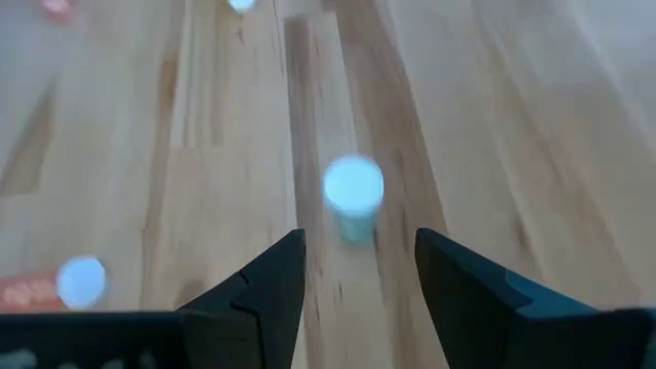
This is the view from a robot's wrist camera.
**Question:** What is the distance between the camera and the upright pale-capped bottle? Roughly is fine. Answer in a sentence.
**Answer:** I'd say 14 cm.

